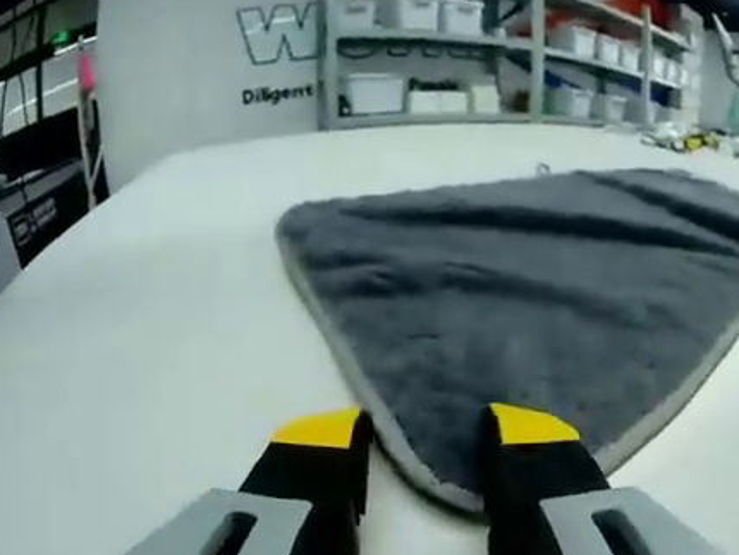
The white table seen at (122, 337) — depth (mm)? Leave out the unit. 179
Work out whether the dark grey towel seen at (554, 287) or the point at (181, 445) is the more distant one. dark grey towel seen at (554, 287)
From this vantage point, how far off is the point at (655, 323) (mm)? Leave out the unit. 142
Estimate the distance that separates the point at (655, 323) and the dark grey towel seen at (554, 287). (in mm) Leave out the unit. 61
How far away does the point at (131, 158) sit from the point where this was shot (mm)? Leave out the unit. 2199
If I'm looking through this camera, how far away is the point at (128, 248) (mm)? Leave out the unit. 304
